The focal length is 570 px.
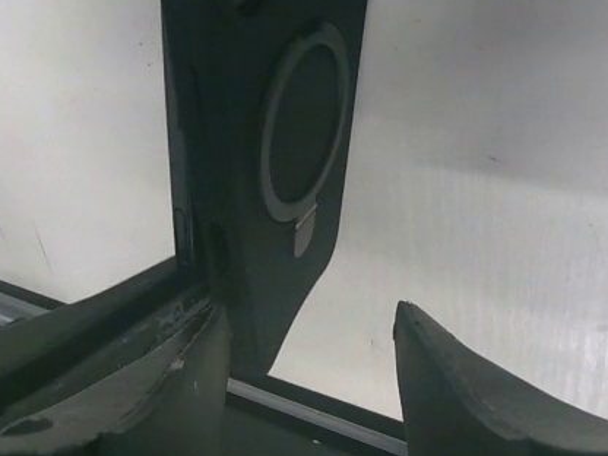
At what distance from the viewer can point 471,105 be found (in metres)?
0.17

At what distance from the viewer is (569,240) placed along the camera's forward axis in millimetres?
174

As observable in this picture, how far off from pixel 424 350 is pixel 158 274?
0.08m

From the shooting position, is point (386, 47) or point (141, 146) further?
point (141, 146)

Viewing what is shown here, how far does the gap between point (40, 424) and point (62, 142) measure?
23.9 cm

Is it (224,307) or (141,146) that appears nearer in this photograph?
(224,307)

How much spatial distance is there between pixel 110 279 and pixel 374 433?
6.73 inches

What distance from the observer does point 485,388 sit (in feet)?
0.29

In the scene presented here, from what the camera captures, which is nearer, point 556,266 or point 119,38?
point 556,266

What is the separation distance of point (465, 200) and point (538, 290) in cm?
3.9

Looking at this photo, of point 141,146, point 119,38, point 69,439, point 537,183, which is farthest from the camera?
point 141,146

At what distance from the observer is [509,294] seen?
19.4 centimetres

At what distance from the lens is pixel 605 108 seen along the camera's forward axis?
0.15 m

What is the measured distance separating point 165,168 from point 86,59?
57mm

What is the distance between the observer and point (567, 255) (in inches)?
6.95

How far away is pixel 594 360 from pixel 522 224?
0.182 feet

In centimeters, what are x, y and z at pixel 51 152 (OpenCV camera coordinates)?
(-12.9, -3.8, 29.5)

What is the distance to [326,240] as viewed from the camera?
20.6 cm

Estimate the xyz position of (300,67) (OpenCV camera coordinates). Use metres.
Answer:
(-0.001, -0.041, 0.146)

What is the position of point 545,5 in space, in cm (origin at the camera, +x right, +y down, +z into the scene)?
(6.3, -5.8, 14.7)

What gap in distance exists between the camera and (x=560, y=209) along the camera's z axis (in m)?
0.17

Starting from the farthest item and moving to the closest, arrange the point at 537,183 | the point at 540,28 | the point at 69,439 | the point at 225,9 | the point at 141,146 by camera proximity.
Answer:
the point at 141,146, the point at 537,183, the point at 540,28, the point at 225,9, the point at 69,439

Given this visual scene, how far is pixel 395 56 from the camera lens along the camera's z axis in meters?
0.17
